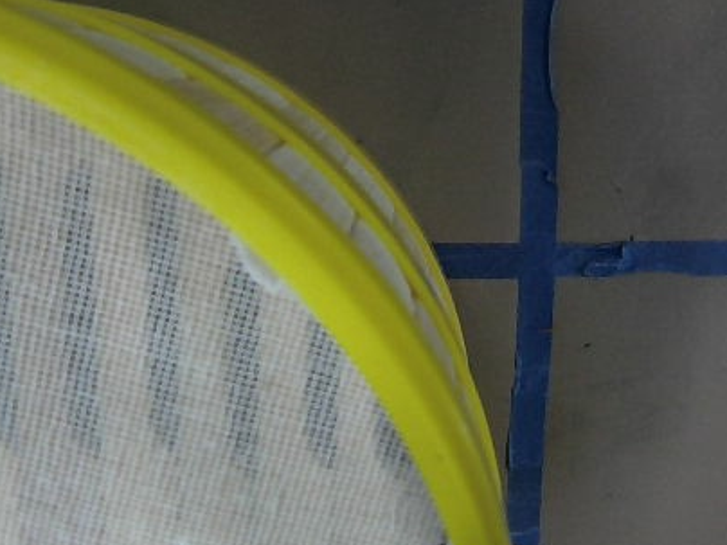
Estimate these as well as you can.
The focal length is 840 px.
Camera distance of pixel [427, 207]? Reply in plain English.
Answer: Along the camera's viewing axis, pixel [427, 207] is 22.3 centimeters out.
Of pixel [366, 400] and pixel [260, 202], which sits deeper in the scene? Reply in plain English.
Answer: Measured from the camera, the farther of pixel [366, 400] and pixel [260, 202] is pixel [366, 400].
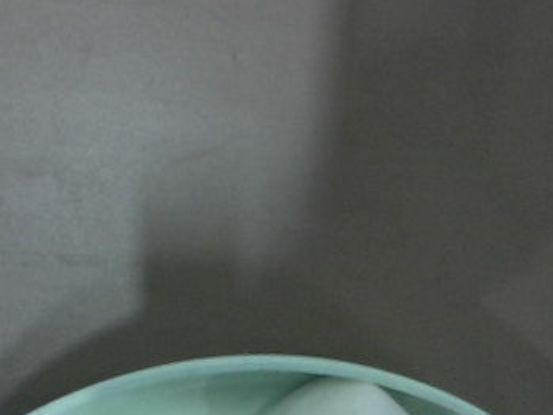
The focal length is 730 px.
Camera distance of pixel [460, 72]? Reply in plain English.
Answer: Along the camera's viewing axis, pixel [460, 72] is 17.2 centimeters out.
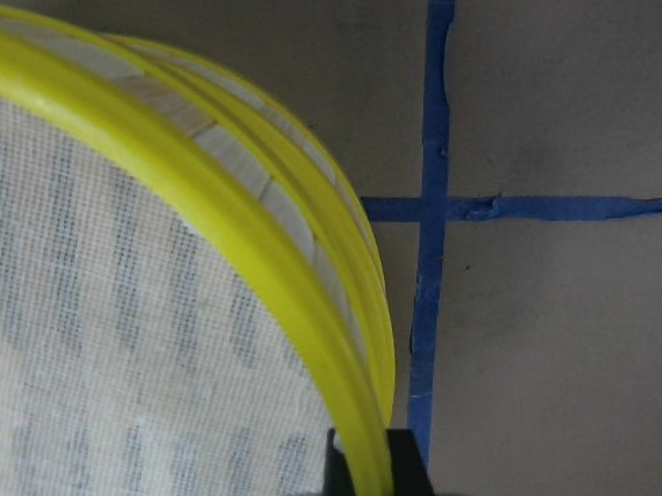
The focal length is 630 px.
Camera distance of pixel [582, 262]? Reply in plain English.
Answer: Along the camera's viewing axis, pixel [582, 262] is 25.5 centimeters out.
